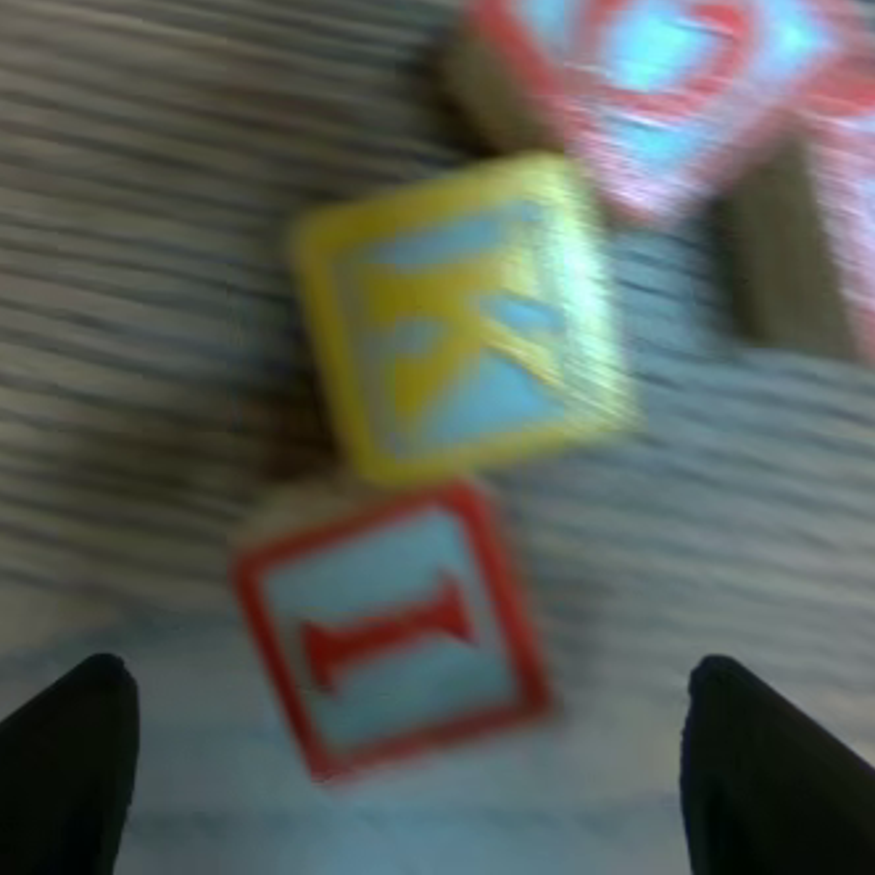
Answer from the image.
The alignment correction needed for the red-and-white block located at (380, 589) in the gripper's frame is 0.1 cm left and 1.2 cm up.
